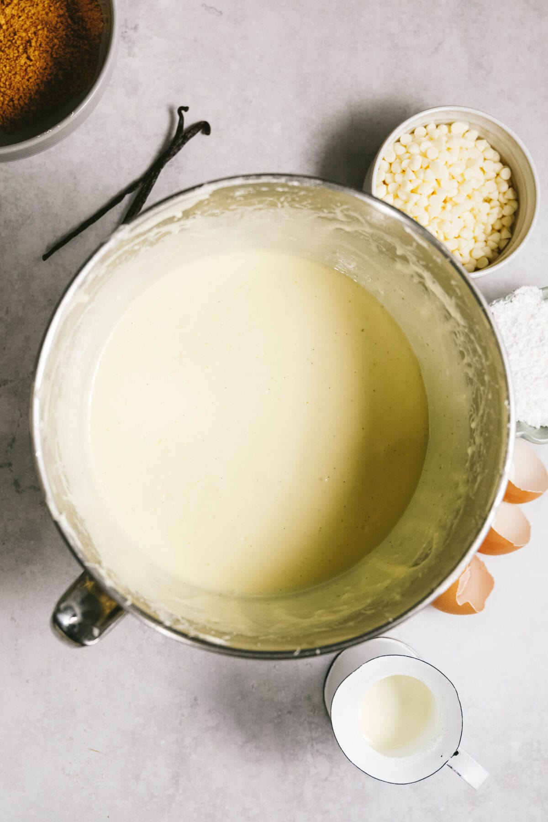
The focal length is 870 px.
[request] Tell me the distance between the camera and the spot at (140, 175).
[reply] 0.50 metres.
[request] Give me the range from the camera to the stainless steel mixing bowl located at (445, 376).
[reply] 0.46 metres.
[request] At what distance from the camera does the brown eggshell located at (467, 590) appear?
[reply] 0.49 metres.
